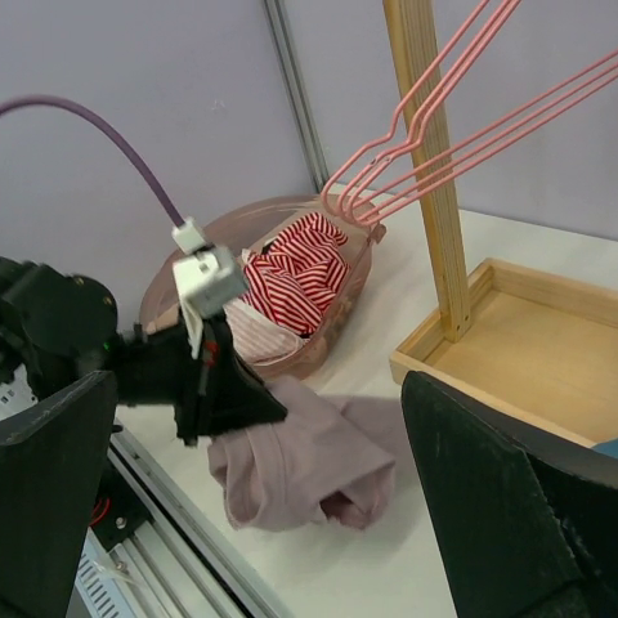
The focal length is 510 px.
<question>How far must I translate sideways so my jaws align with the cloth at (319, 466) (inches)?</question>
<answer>Right 2.0 inches</answer>
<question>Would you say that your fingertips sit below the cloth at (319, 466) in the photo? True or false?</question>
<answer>False</answer>
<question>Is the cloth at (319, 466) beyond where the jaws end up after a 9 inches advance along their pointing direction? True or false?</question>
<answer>False</answer>
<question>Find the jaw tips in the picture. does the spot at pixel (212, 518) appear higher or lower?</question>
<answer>Lower</answer>
